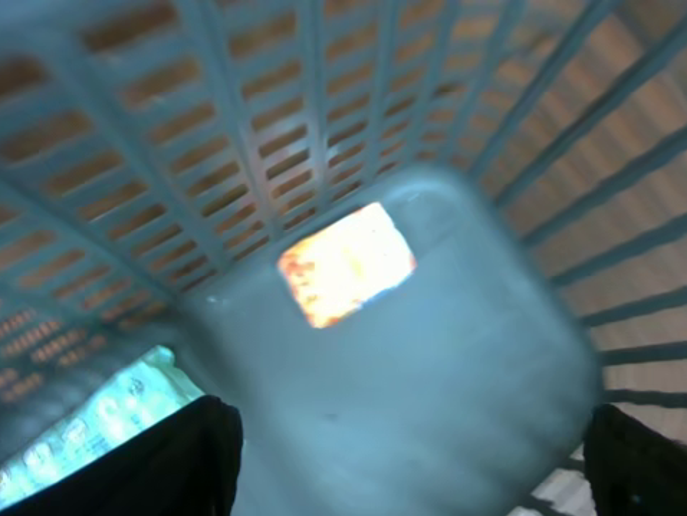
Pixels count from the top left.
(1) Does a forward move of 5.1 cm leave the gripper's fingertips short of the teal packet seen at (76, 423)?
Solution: Yep.
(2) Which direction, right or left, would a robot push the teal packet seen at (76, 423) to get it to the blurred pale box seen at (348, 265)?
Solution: right
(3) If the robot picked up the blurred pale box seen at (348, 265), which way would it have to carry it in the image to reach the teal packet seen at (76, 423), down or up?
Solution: down
